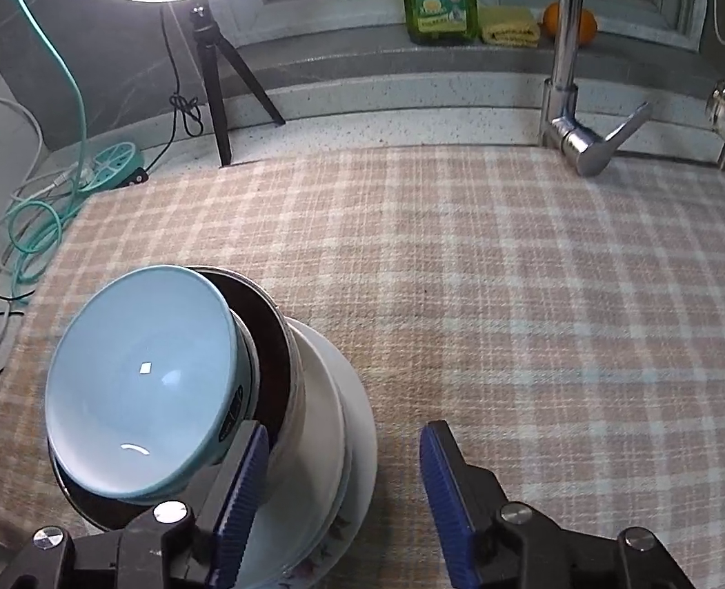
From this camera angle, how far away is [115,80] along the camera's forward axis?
508 millimetres

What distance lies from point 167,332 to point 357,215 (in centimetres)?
23.0

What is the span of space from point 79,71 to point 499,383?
2.288 feet

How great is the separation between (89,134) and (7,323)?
353mm

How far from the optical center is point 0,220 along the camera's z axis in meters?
0.498

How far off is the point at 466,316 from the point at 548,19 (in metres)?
0.442

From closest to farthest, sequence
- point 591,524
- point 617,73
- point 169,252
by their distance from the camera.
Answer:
point 591,524
point 169,252
point 617,73

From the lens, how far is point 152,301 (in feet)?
0.609

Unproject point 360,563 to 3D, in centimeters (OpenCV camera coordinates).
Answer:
(0.0, 15.6, 21.3)

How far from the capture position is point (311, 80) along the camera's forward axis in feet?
1.714

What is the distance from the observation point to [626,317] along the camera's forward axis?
0.921 ft

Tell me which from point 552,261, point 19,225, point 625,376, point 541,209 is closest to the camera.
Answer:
point 625,376

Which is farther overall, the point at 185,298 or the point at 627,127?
the point at 627,127

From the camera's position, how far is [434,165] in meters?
0.405

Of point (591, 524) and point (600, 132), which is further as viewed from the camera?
point (600, 132)

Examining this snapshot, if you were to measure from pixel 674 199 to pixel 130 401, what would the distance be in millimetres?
481

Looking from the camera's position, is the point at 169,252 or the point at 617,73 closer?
the point at 169,252

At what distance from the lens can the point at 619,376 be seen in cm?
25.6

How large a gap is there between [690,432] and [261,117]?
0.611m

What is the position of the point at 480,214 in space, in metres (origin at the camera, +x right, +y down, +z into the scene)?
(0.103, -0.070, 0.357)

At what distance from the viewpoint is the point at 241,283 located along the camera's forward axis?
0.206 m

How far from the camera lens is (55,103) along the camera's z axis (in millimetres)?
524

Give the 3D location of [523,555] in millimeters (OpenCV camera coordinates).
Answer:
(30, 47, 64)
